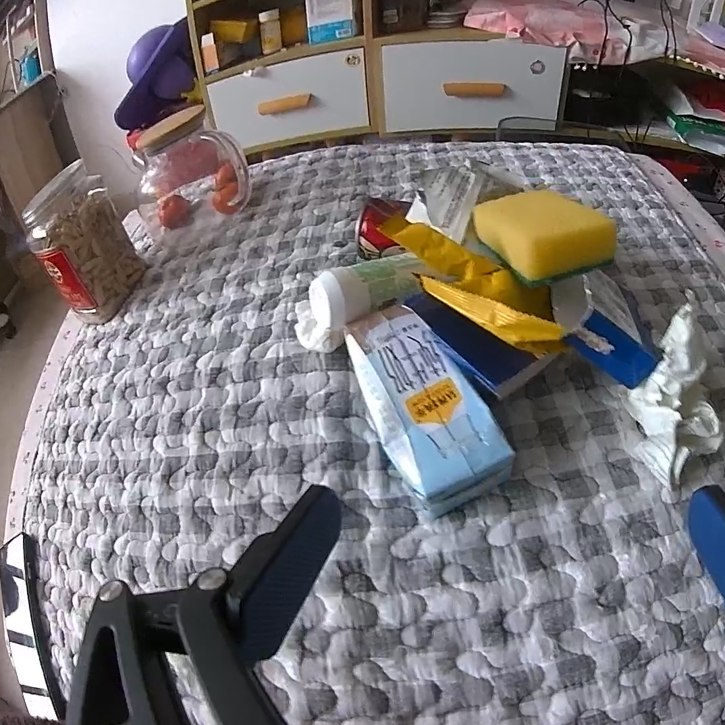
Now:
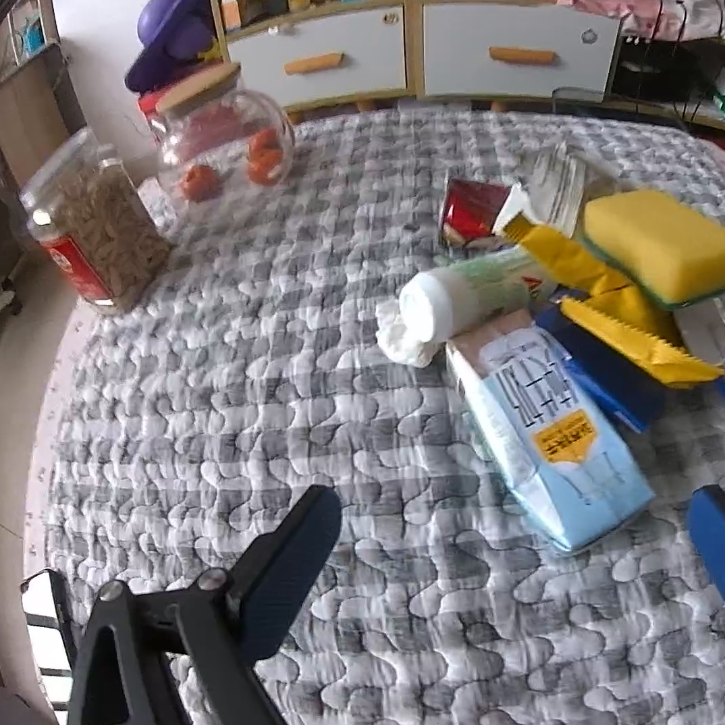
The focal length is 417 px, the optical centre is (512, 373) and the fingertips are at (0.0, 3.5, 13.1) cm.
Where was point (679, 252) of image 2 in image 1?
[531, 230]
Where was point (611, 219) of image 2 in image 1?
[486, 214]
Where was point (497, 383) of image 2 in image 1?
[378, 357]
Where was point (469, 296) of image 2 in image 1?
[360, 288]
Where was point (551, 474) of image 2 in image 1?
[417, 433]
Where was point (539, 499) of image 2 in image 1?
[403, 454]
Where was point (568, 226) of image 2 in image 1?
[460, 229]
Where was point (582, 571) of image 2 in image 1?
[456, 532]
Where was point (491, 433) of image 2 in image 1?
[369, 399]
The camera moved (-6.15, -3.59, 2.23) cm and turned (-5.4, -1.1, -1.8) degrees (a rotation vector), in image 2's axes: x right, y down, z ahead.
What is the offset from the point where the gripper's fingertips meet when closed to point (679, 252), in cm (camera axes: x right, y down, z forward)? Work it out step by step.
Match in image 1: (531, 230)
Lens distortion: too large to triangulate
Depth by eye ≈ 18.4 cm
Right of the camera ≈ 8.1 cm
Down from the camera ≈ -5.9 cm
Offset = (right, down, depth) − fingertips = (8.1, -5.9, 18.4) − (0.0, 3.5, 13.1) = (8.1, -9.4, 5.3) cm
Would closing now pinch that exact spot? no
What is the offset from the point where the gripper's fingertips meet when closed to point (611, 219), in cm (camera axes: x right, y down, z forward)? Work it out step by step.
Match in image 1: (486, 214)
Lens distortion: too large to triangulate
Depth by eye ≈ 21.4 cm
Right of the camera ≈ 5.4 cm
Down from the camera ≈ -8.5 cm
Offset = (right, down, depth) − fingertips = (5.4, -8.5, 21.4) − (0.0, 3.5, 13.1) = (5.4, -12.0, 8.3) cm
Would closing now pinch that exact spot? no
